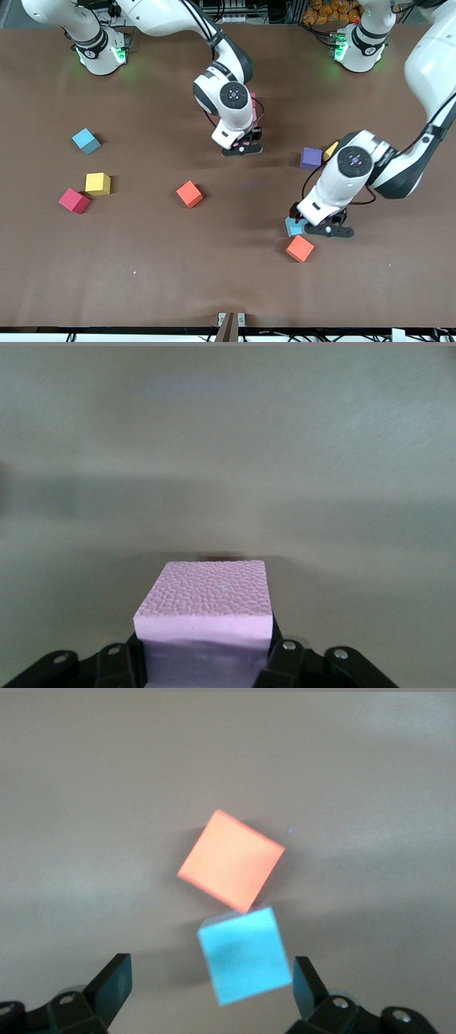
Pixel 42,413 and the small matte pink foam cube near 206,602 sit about seven inches from each other.
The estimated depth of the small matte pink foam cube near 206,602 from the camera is five inches.
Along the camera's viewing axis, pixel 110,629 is nine inches out.
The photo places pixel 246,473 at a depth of seven inches.
